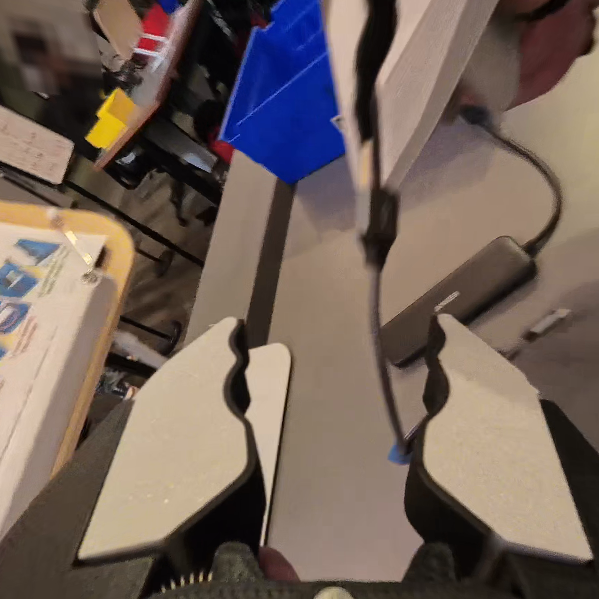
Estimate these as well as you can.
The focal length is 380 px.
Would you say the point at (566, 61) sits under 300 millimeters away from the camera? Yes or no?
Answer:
yes
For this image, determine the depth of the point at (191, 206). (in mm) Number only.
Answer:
3350
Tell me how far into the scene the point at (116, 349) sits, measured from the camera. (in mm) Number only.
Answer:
3176
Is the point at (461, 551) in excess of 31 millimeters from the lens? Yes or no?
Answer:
yes
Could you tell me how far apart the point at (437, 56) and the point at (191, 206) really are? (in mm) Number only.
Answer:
3428
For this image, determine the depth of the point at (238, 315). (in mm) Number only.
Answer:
485
